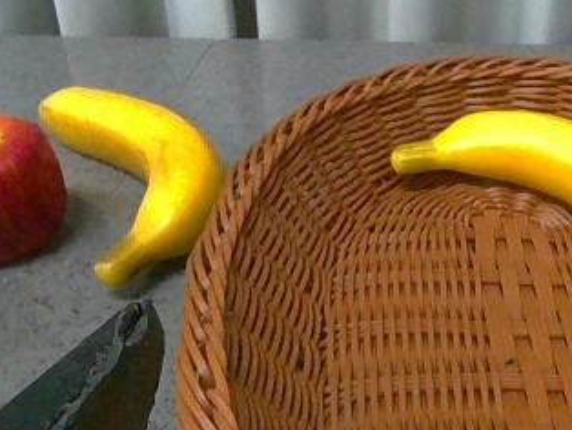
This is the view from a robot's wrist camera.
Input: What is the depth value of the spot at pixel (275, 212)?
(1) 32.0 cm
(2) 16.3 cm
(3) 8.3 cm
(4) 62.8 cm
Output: 1
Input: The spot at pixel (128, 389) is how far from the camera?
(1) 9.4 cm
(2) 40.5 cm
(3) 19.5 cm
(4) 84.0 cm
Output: 1
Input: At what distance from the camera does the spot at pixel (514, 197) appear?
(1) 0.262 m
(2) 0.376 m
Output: 2
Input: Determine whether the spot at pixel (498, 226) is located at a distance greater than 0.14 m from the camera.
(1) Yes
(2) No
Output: 1
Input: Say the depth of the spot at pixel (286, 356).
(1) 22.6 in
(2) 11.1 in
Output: 2
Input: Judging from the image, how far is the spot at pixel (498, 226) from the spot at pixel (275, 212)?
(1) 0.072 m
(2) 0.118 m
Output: 2
